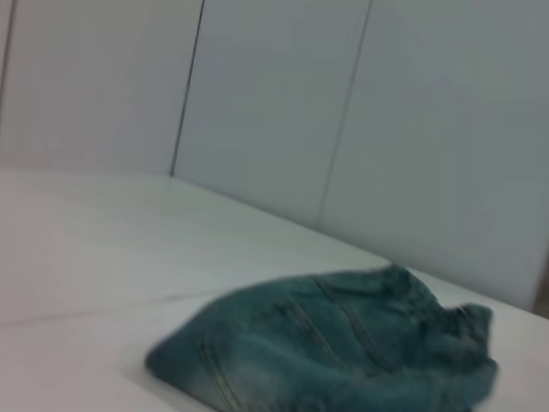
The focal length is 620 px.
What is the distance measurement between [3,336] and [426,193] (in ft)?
2.298

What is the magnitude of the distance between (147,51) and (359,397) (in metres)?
0.925

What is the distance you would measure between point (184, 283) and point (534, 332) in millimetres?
433

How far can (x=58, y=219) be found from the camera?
2.648 ft

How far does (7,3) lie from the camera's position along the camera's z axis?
950 mm

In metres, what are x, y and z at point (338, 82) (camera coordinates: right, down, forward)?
(0.111, -0.216, 1.079)

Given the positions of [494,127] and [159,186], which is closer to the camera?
[494,127]

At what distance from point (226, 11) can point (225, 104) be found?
0.587ft

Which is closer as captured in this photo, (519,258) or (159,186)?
(519,258)

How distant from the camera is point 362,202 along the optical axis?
41.91 inches

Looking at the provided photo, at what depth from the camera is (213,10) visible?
123.5cm

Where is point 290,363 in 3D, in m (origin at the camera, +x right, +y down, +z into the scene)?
(0.011, 0.106, 0.415)

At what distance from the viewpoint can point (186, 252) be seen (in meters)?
0.789

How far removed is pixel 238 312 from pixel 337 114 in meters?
0.690

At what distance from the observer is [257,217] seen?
1088 mm

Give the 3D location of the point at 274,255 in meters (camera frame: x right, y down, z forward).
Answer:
(0.000, 0.069, 0.864)

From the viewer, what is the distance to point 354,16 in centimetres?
105.2

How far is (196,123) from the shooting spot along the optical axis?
1285mm

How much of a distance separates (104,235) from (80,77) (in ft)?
1.374

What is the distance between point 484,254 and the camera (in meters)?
0.942
